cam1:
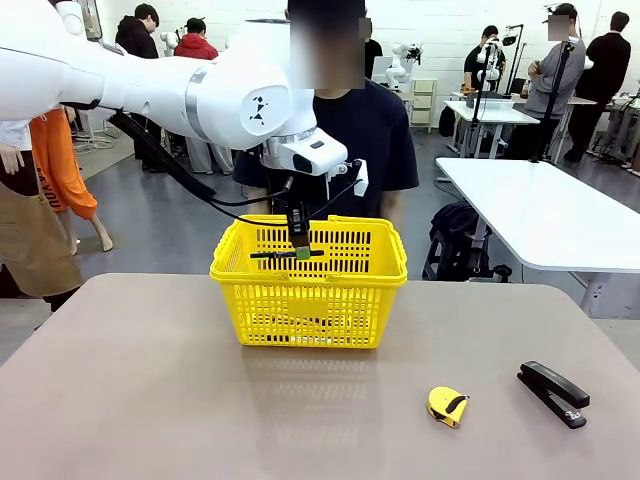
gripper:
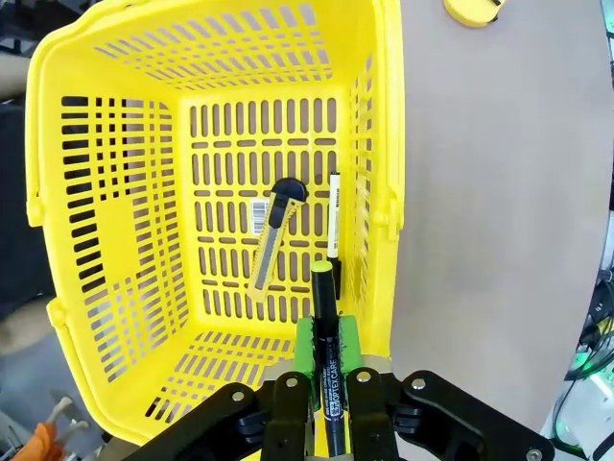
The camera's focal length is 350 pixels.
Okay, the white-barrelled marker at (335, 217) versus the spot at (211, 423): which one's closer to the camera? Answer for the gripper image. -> spot at (211, 423)
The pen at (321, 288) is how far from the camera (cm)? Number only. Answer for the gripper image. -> 13.6
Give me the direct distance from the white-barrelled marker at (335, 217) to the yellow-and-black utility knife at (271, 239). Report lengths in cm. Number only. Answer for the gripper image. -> 7.2
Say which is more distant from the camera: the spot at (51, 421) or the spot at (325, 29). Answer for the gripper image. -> spot at (51, 421)
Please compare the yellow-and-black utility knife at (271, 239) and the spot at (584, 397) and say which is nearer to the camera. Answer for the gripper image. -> yellow-and-black utility knife at (271, 239)
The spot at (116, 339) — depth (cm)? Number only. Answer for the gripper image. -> 28.7
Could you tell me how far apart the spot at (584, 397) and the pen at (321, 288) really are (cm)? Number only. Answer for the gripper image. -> 69.3
